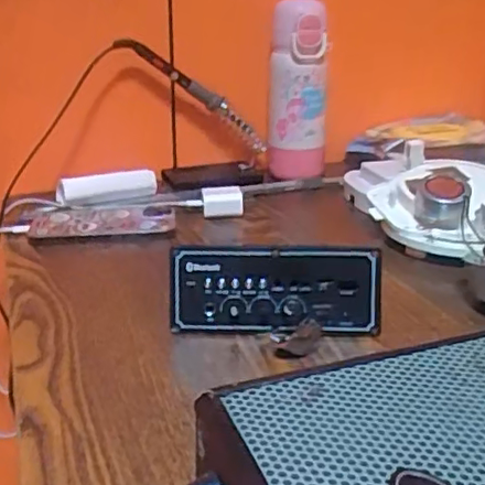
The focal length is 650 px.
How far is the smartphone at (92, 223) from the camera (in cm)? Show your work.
Edge pixels: (29, 225), (176, 218)
Real size across the view ≈ 15.6 cm
Apparent size = sqrt((176 - 29)^2 + (225 - 218)^2) = 147 px
Distance = focal length * real size / apparent size = 650 * 15.6 / 147 = 69.0 cm
